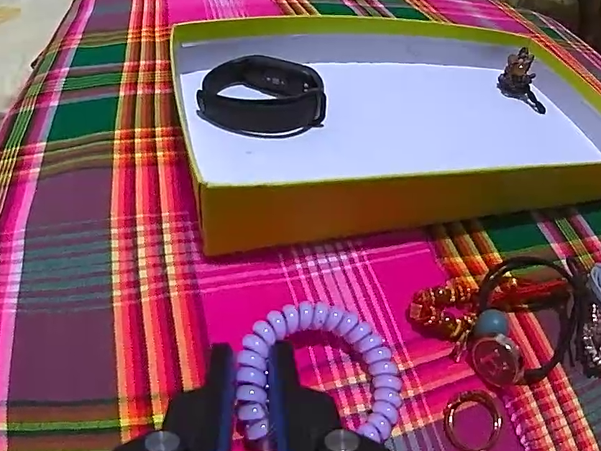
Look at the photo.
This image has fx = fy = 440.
**Question:** narrower than 1in, the black wristband near (296,105)?
Options: No | Yes
**Answer:** No

**Question:** distance from camera to the small dark charm near (515,79)?
Options: 10.0in | 5.9in | 16.9in
**Answer:** 10.0in

